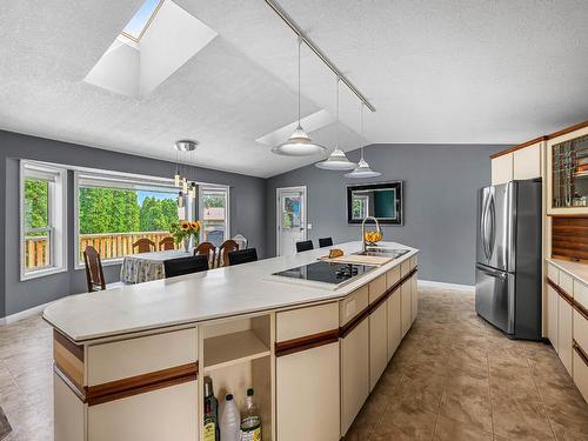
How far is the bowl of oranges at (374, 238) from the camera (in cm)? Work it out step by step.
Endpoints: (363, 238), (382, 238)
Actual size ≈ 22.0 cm
Size in pixels = 382 - 363 = 19 px
Focal length ≈ 310 px
Distance = focal length · actual size / size in pixels = 310 · 22.0 / 19 = 358.9 cm
